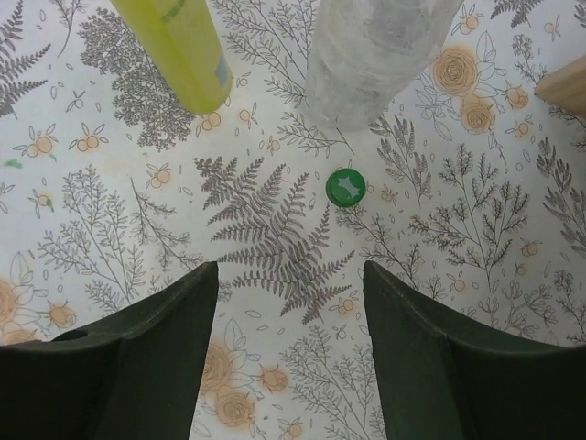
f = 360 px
Prompt: In the camera image, if the gripper moves a little to the left, is it moving away from or toward the green cap at x=346, y=185?
1: away from 2: toward
Response: 1

Prompt: If you push the floral cloth at x=126, y=190 toward the centre of the photo, on which side of it are you, right or left?
1: right 2: left
Response: 2

